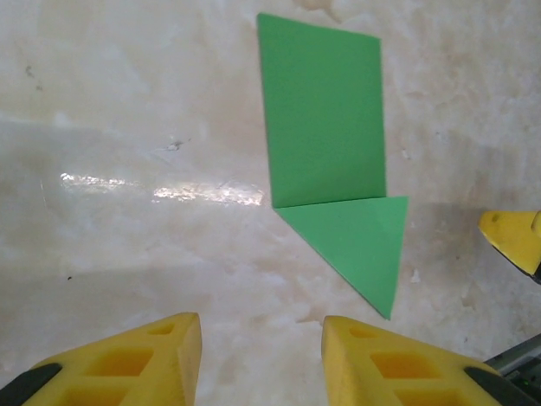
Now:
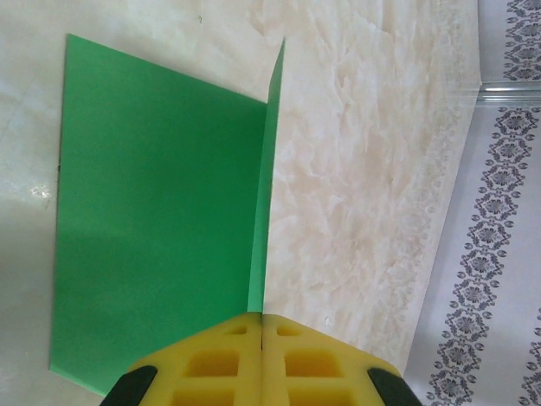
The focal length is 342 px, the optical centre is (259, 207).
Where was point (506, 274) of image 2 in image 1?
out of view
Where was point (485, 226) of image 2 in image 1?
out of view
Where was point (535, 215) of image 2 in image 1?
out of view
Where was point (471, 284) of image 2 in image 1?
out of view
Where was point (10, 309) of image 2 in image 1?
[169, 49]
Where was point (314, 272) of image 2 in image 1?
[408, 78]
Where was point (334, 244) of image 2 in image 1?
[424, 53]
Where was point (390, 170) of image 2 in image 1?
out of view
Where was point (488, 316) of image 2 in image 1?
out of view
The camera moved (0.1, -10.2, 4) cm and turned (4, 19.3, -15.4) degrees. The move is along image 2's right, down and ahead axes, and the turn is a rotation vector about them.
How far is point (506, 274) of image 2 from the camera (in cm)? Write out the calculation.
Same point in image 1: out of view, so can't triangulate
Depth by eye ≈ 62.6 cm
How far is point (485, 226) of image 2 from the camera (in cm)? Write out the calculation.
Same point in image 1: out of view, so can't triangulate
Depth by eye ≈ 66.6 cm
